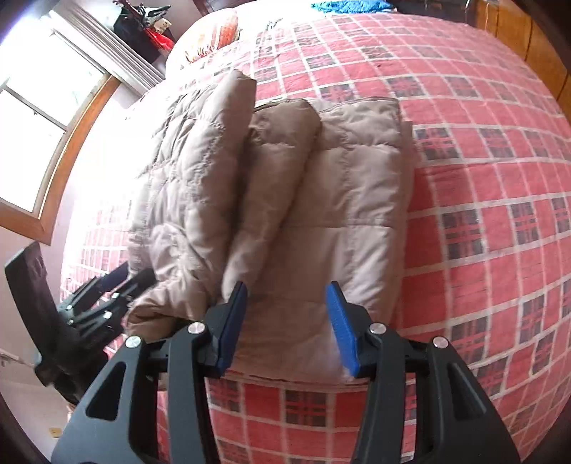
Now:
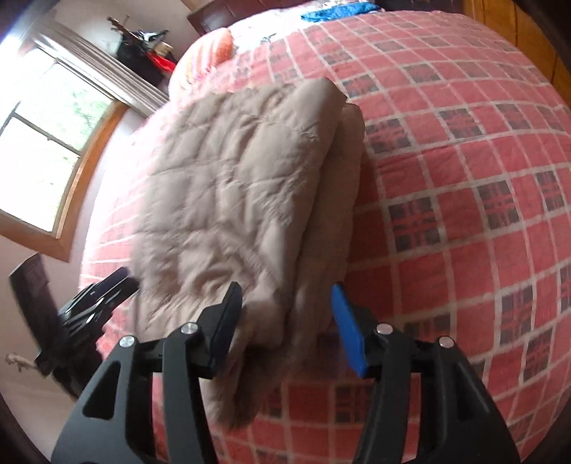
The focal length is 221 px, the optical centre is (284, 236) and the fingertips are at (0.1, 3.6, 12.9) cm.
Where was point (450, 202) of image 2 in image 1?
[490, 216]
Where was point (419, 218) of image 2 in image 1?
[467, 229]
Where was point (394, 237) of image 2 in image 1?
[447, 245]
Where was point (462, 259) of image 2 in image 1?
[498, 269]
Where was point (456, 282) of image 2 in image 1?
[493, 289]
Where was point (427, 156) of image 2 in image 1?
[472, 170]
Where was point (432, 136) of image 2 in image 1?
[475, 151]
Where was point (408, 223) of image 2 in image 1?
[458, 232]
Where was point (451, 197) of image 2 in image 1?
[491, 212]
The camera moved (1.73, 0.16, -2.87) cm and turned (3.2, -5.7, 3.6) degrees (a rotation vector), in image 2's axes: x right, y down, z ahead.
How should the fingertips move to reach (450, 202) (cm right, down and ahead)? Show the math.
In image 1: (490, 216)
Lens distortion: too large to triangulate
Estimated depth: about 18.2 cm
Right of the camera: about 17.4 cm
Down from the camera: about -3.6 cm
Offset = (right, down, depth) - fingertips = (17.4, -3.6, 18.2) - (0.1, 3.6, 12.9) = (17.3, -7.2, 5.3) cm
Between the fingers? no
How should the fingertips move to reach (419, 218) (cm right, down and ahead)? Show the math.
In image 1: (467, 229)
Lens distortion: too large to triangulate
Estimated depth: about 19.4 cm
Right of the camera: about 13.7 cm
Down from the camera: about -1.7 cm
Offset = (right, down, depth) - fingertips = (13.7, -1.7, 19.4) - (0.1, 3.6, 12.9) = (13.6, -5.3, 6.5) cm
Between the fingers? no
